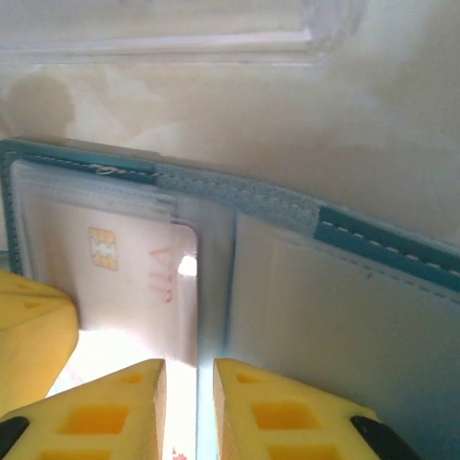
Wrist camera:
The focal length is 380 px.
**Question:** Would the tool's pointing direction hit within 1cm of the wallet located at x=189, y=264? Yes or no?
**Answer:** no

**Question:** Would the hand remain short of the wallet located at x=189, y=264 following a 2cm forward move along its axis? Yes or no?
**Answer:** no

